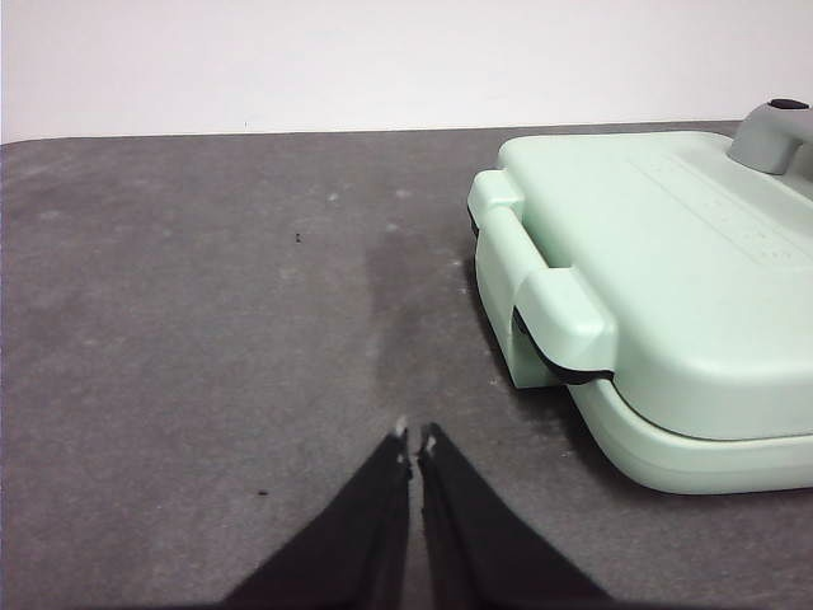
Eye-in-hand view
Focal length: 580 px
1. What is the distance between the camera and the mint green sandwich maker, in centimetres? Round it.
24cm
